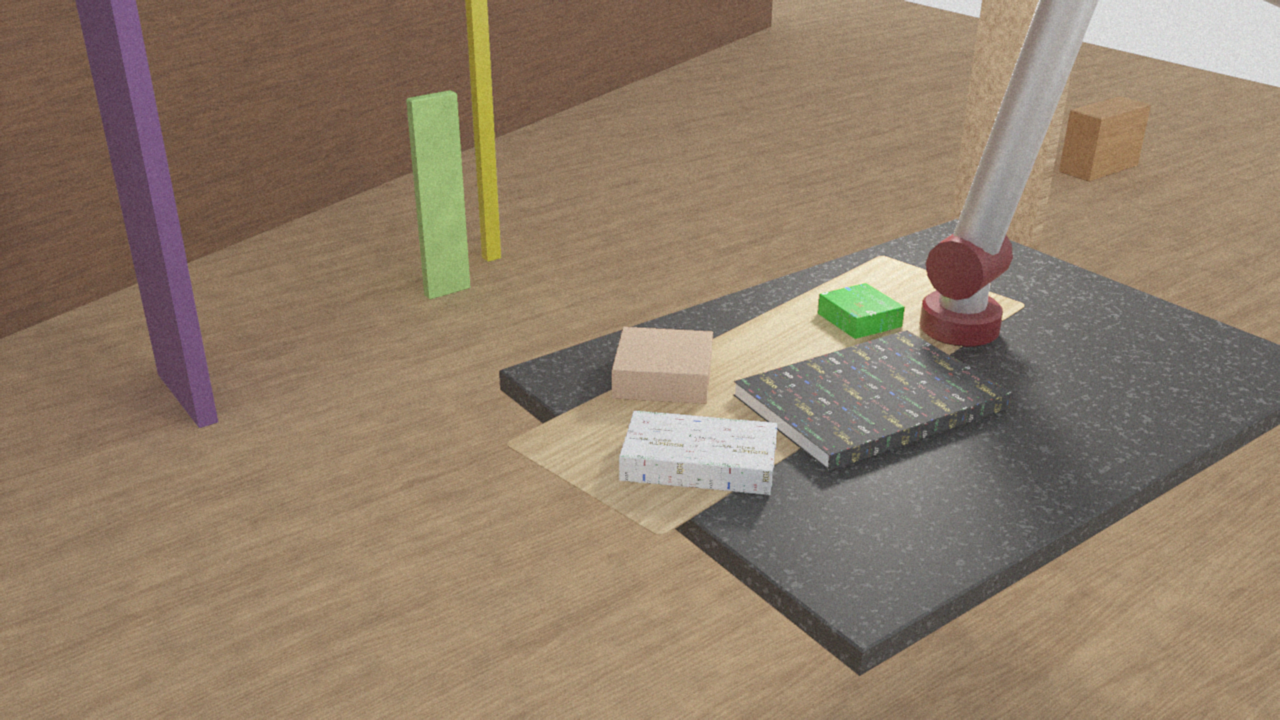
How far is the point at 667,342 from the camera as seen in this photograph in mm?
1283

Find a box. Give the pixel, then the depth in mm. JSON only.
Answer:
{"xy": [662, 365], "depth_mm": 1238}

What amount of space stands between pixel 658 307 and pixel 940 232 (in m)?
1.587

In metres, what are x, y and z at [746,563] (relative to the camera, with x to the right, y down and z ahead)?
(0.092, 0.175, 1.012)

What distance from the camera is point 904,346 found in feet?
4.318

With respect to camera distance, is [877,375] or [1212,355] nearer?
[877,375]

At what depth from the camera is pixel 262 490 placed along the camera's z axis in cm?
243.6

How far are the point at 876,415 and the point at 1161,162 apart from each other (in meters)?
3.587

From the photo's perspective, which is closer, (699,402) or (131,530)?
(699,402)

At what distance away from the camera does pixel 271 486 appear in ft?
8.036

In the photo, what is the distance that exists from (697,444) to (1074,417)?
0.411 meters

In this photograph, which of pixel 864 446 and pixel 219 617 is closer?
pixel 864 446

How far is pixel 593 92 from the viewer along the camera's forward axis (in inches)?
194.08

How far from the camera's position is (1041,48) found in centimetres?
117.7

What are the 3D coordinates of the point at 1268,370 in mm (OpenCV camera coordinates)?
(702, 12, 1312)

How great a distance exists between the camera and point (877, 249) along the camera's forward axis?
1604 mm

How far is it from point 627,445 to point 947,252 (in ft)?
1.502

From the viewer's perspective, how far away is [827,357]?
1293 mm
